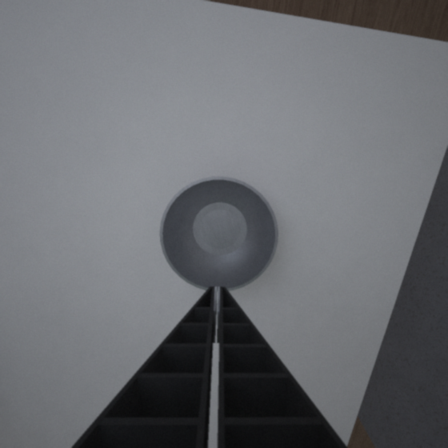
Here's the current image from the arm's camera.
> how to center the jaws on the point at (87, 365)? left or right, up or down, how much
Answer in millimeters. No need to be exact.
182 mm to the left and 173 mm down to line up with the point at (87, 365).
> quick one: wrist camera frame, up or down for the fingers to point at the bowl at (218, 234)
The gripper should go up.
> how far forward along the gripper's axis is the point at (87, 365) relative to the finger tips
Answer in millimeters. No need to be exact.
About 140 mm.
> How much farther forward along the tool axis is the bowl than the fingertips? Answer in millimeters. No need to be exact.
Roughly 127 mm.
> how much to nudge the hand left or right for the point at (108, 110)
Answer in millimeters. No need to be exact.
Close to 120 mm to the left.
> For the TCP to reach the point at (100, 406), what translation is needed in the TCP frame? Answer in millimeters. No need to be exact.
The point at (100, 406) is 171 mm to the left, 241 mm down and 141 mm forward.
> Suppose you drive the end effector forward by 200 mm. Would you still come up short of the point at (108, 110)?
no
